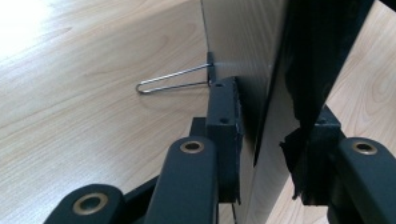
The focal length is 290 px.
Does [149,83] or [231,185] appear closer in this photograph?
[231,185]

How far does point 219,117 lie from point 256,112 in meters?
0.012

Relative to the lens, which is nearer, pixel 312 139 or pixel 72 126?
pixel 312 139

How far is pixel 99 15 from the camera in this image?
0.312 metres

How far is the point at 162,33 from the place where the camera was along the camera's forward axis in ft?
1.042

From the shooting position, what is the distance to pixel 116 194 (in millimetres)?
65

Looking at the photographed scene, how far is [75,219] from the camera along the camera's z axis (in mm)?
59

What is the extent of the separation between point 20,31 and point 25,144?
4.65 inches

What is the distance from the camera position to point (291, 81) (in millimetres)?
62

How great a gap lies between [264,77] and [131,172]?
0.182 meters

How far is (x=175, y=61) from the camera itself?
0.301m

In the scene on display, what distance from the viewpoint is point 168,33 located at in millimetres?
320

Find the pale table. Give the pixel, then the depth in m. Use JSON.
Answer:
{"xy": [48, 72], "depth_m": 0.261}

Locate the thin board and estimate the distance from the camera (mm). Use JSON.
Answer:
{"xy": [262, 72], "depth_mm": 70}

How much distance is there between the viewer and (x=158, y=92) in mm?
275

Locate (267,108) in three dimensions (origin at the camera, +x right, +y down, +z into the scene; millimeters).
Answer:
(17, -1, 71)

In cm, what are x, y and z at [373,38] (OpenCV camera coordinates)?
(27.8, -11.7, 42.3)
